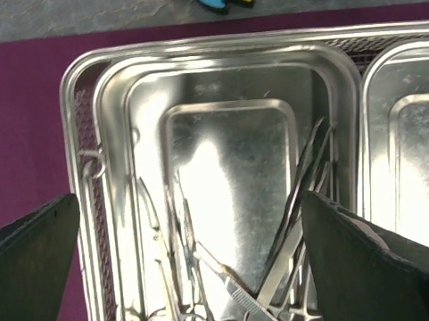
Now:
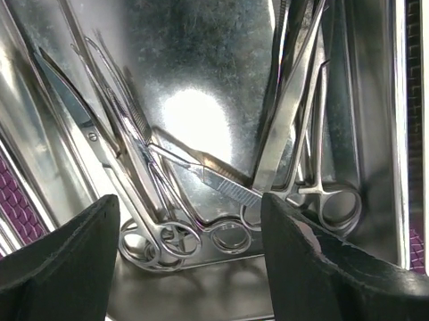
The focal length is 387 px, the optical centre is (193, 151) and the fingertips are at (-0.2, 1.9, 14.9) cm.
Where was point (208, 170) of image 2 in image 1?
[229, 278]
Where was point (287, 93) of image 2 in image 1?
[291, 236]
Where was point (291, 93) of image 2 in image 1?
[293, 236]
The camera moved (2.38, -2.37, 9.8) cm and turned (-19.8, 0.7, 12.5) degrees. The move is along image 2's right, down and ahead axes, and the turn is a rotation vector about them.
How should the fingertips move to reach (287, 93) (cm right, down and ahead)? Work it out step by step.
In image 1: (291, 236)
Lens distortion: small, but the point shifts too little to triangulate reliably
Depth by eye ≈ 17.4 cm
Right of the camera = (x - centre x) * depth / focal length = (287 - 193) * 17.4 / 387 = 4.2 cm
Down from the camera = (y - centre y) * depth / focal length = (93 - 151) * 17.4 / 387 = -2.6 cm
From the fingertips = (right, down, depth) - fingertips = (4.2, -2.6, 17.4) - (-0.2, 1.9, 14.9) = (4.4, -4.5, 2.5) cm
If I closed now, would that point be between the fingertips? no
